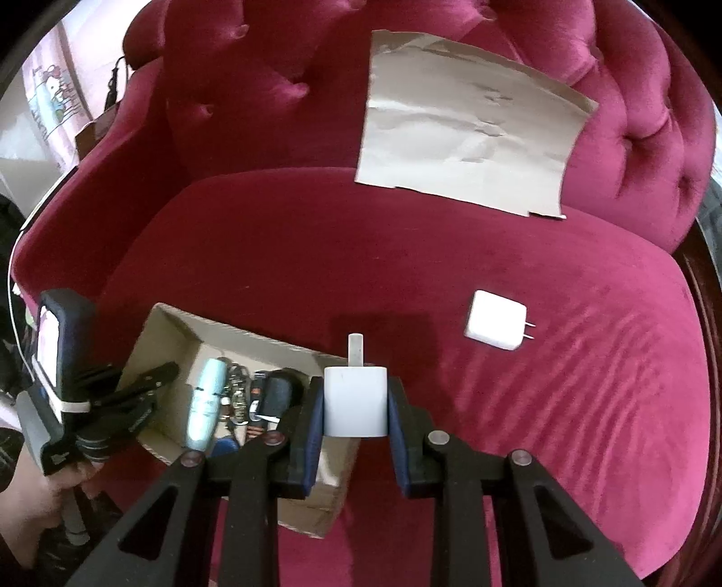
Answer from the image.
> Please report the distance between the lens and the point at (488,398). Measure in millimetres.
Its depth is about 219 millimetres.
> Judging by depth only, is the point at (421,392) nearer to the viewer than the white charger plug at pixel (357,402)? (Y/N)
N
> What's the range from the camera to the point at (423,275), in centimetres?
28.2 centimetres or so.
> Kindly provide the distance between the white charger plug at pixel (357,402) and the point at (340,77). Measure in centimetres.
roughly 40.5 centimetres
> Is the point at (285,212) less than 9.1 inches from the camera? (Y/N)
N
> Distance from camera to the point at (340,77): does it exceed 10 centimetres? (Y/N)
Y
